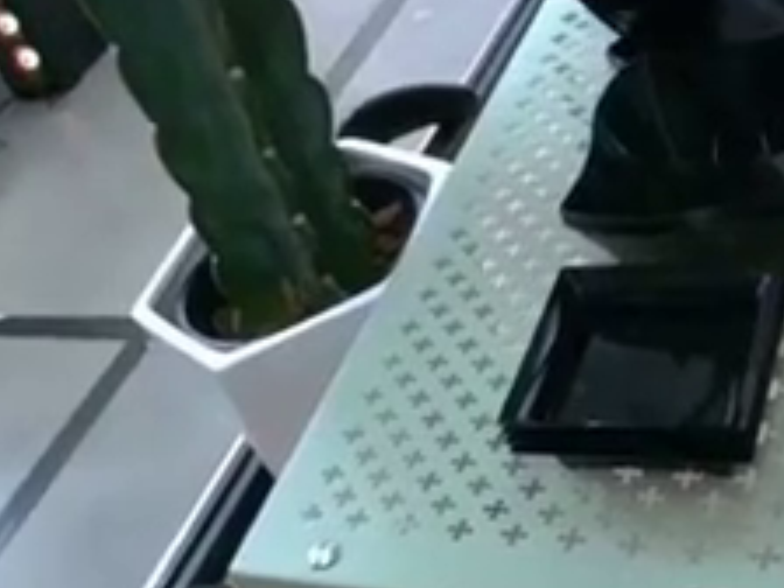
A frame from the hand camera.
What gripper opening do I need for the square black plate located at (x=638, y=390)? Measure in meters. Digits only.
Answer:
0.064
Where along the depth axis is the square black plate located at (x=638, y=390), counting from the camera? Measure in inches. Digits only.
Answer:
11.5
